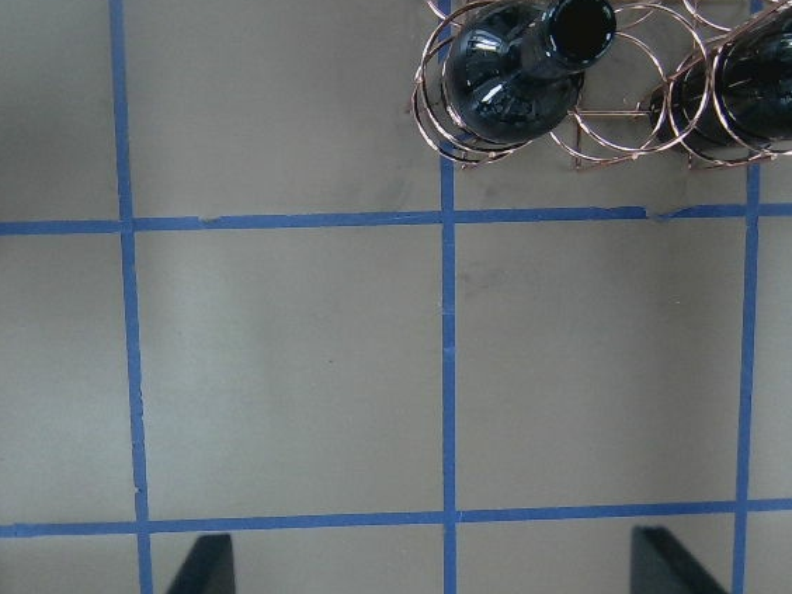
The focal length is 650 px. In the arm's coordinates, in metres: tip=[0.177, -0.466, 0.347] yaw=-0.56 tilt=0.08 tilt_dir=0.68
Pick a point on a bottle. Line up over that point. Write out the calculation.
Bottle: at (514, 65)
Where the gripper would land: (385, 362)
Gap right in the image ≈ 0.058 m
Gap up in the image ≈ 0.162 m
Image right, in the arm's axes = (cos(yaw), sin(yaw)) = (cos(-0.56), sin(-0.56)) = (0.847, -0.531)
Image up, in the arm's axes = (-sin(yaw), cos(yaw)) = (0.531, 0.847)
Move = gap right · image right + gap up · image up = 0.058 · (0.847, -0.531) + 0.162 · (0.531, 0.847) = (0.135, 0.106) m
Goal = tip + move = (0.177, -0.466) + (0.135, 0.106) = (0.312, -0.360) m
Distance to move = √(0.135² + 0.106²) = 0.172 m
Lined up before moving (within 0.02 m)? 0.172 ≥ 0.02, so no
